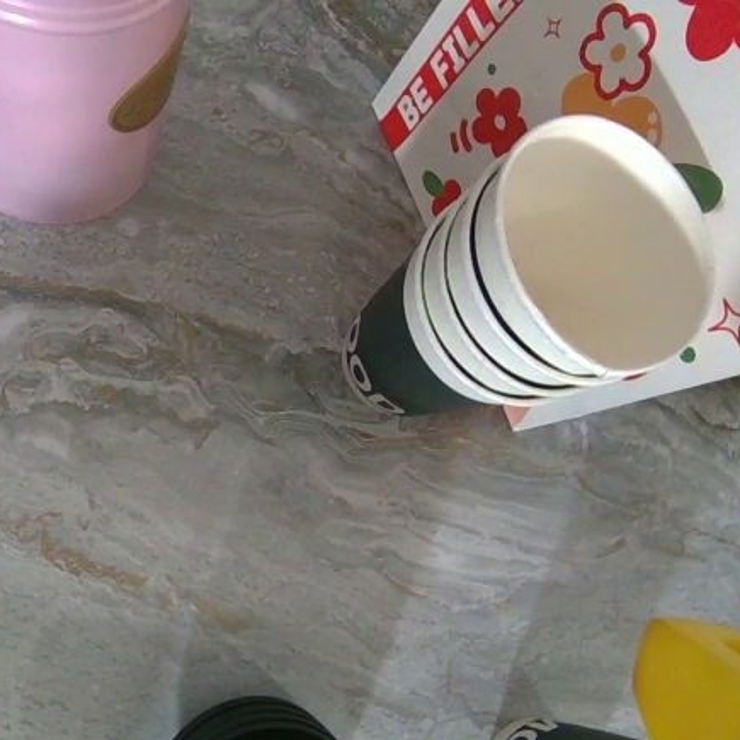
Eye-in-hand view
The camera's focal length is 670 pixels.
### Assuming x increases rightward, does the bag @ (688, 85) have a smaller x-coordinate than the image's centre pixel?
no

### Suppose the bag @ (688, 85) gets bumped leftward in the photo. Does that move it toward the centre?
yes

